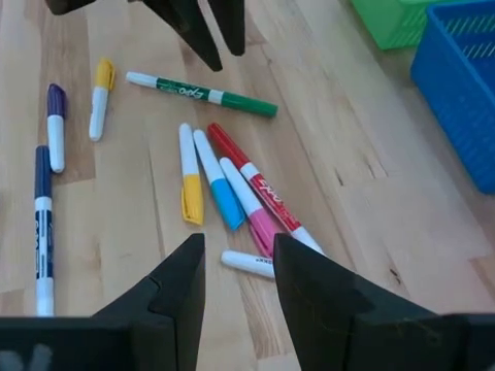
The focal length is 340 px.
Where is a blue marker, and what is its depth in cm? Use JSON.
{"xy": [42, 176], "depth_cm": 24.8}
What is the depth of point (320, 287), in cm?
7.0
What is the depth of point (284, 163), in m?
0.26
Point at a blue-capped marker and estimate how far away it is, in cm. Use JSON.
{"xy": [228, 202], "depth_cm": 23.4}
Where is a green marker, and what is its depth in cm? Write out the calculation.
Position in the image: (232, 101)
Edges: (126, 74), (276, 112)
Span in pixels = sqrt((276 - 126)^2 + (112 - 74)^2) = 155 px
Physical span ≈ 13.6 cm
Depth = focal length * physical span / span in pixels = 340 * 13.6 / 155 = 29.8 cm
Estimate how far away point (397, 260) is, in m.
0.22
